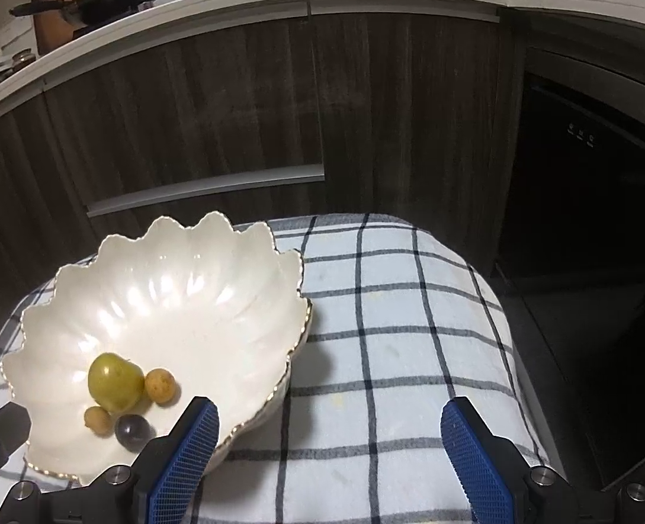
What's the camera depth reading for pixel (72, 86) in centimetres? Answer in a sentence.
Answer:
Seen from the camera, pixel (72, 86) lies at a depth of 56.2cm.
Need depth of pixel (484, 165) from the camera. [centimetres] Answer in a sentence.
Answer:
Pixel (484, 165) appears at a camera distance of 70.9cm.
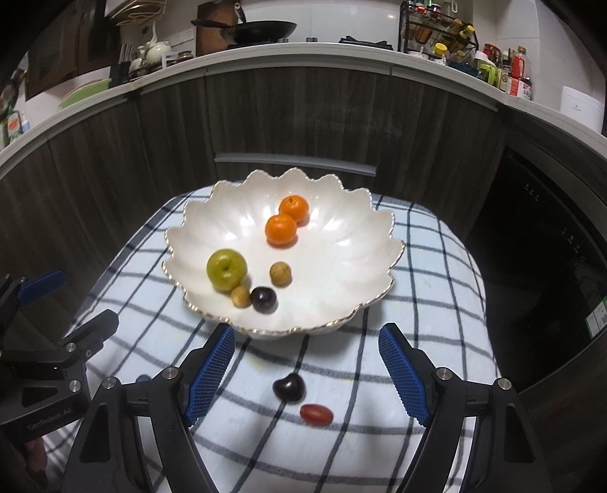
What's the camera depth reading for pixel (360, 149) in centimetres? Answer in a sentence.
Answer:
Seen from the camera, pixel (360, 149) lies at a depth of 64.9cm.
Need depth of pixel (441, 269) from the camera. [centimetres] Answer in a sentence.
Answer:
Pixel (441, 269) appears at a camera distance of 30.0cm.
